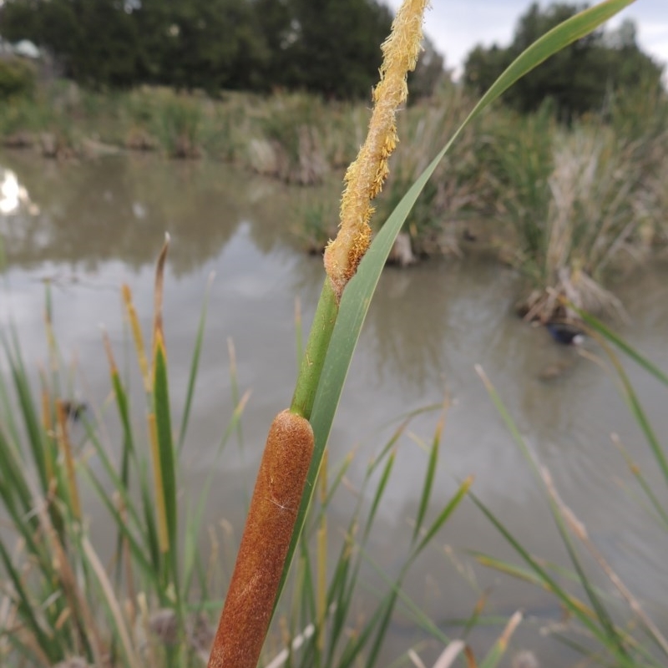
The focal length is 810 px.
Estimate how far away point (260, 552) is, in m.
0.510
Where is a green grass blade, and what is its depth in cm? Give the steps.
Location: (165, 453)
Endpoints: (160, 341), (175, 591)
Span in the image = sqrt((175 - 160)**2 + (591 - 341)**2) = 250 px
Actual span ~ 27.0 cm
Depth = focal length * actual span / span in the image = 810 * 27.0 / 250 = 87.5 cm
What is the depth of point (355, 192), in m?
0.499
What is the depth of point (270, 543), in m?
0.508
